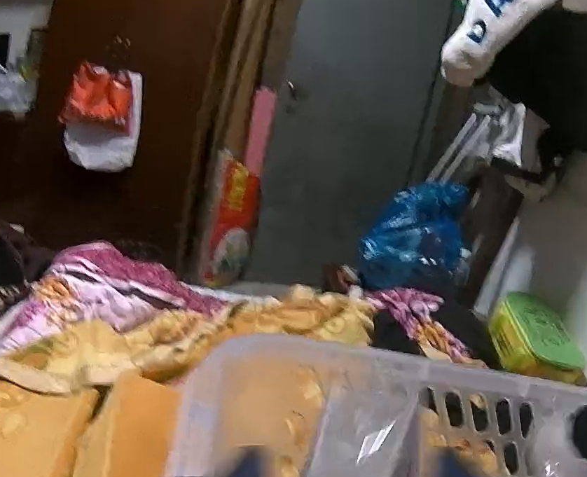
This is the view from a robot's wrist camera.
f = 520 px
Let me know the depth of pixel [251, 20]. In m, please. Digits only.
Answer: 2.408
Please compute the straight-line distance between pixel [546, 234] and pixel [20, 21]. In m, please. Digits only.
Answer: 2.695
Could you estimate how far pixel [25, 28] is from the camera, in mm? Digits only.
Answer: 2396
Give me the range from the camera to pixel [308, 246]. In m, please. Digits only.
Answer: 2.681
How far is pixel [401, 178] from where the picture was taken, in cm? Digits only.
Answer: 266.5
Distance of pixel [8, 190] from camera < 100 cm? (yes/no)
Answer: No.
